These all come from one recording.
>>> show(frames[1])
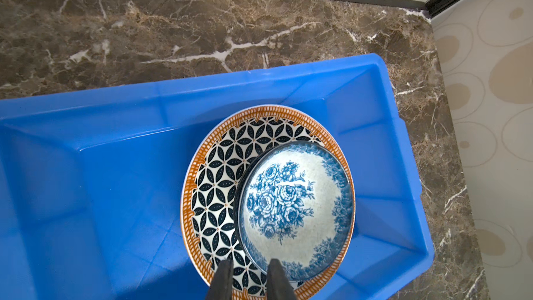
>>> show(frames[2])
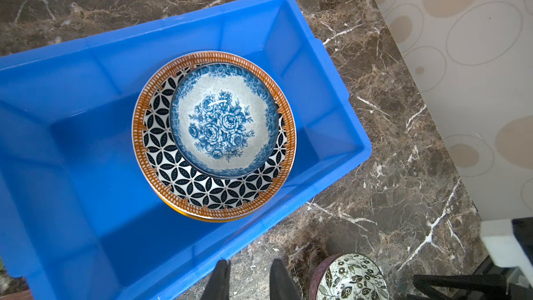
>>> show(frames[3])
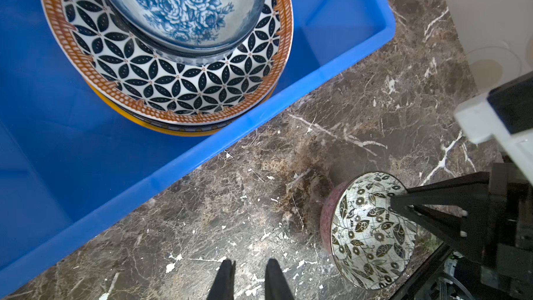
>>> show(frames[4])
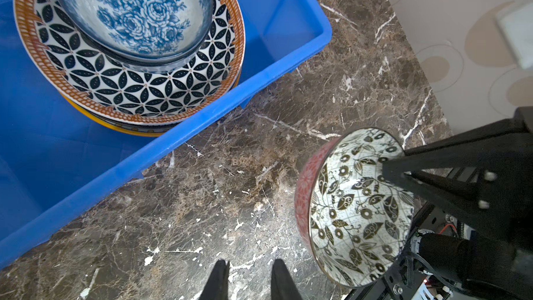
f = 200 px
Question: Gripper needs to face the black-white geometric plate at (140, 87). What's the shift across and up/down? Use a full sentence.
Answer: Pointing the fingers straight at the black-white geometric plate at (140, 87) calls for a shift of 11.5 cm left and 5.7 cm up.

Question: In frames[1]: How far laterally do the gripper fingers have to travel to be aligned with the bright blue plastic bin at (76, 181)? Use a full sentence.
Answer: Taken left-right from the claw, the bright blue plastic bin at (76, 181) is located 16.5 cm left.

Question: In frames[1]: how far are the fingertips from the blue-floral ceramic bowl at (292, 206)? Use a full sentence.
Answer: From the fingertips, the distance to the blue-floral ceramic bowl at (292, 206) comes to 13.8 cm.

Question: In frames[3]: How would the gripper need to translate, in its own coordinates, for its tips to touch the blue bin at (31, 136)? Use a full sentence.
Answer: To bring the fingertips to the blue bin at (31, 136), the gripper must move 19.6 cm left, 2.5 cm up and 11.0 cm forward.

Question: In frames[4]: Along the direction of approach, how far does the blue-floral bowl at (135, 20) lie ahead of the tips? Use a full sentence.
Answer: Along the gripper's pointing direction, the blue-floral bowl at (135, 20) lies ahead of the fingertips by 17.4 cm.

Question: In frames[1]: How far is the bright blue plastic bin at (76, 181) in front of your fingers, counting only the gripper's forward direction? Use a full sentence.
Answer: The approach depth from the fingertips to the bright blue plastic bin at (76, 181) is about 10.3 cm.

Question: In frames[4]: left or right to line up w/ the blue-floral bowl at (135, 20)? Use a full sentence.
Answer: Horizontally, the blue-floral bowl at (135, 20) is offset from the gripper to the left.

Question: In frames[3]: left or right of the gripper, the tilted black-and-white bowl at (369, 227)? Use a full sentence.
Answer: In the photo, the tilted black-and-white bowl at (369, 227) is found to the right of the gripper.

